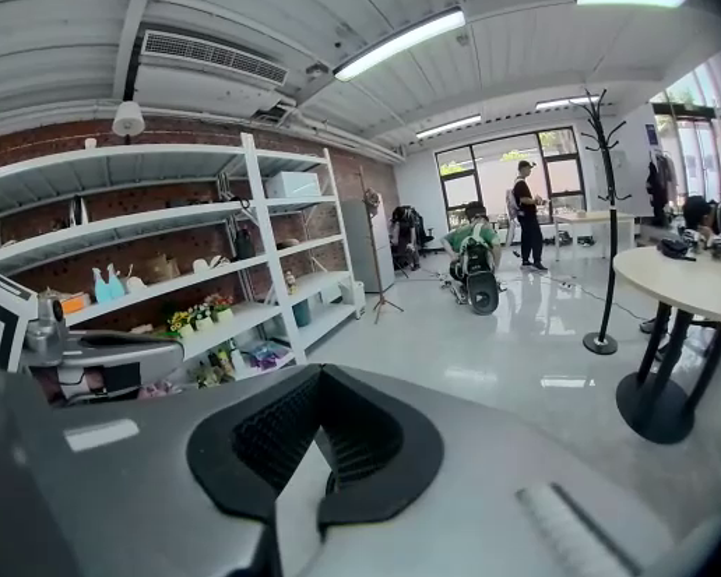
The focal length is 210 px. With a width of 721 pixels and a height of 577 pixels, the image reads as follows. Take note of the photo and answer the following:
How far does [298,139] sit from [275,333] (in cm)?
261.7

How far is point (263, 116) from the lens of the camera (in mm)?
1811

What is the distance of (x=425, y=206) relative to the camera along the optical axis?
5.235 m

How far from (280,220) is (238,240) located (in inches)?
41.30

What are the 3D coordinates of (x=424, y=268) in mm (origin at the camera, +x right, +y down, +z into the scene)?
(1251, -373, 4119)

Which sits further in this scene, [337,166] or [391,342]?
[337,166]

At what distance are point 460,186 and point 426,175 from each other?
0.886 m

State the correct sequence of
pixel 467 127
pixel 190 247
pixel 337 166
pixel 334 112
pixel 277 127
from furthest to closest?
pixel 467 127
pixel 337 166
pixel 334 112
pixel 277 127
pixel 190 247

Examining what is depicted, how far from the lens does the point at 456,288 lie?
8.181 feet

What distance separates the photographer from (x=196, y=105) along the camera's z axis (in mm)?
1130

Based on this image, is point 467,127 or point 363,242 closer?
point 363,242

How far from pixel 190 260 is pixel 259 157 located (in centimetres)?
107.1

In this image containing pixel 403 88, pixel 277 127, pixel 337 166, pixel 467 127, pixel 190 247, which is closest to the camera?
pixel 190 247

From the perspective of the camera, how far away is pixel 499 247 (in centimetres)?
215.2

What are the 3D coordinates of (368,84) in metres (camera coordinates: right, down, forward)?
(0.202, -2.607, 2.047)

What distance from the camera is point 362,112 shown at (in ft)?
9.095

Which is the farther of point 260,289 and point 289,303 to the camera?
point 260,289

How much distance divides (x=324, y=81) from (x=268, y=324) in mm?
2692

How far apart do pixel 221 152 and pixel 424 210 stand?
5091mm

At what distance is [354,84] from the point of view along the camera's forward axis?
1.918 meters

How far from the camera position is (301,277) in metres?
2.453

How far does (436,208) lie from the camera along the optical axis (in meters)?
5.150

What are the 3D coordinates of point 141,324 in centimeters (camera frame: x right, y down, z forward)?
(-166.5, 32.5, 111.4)
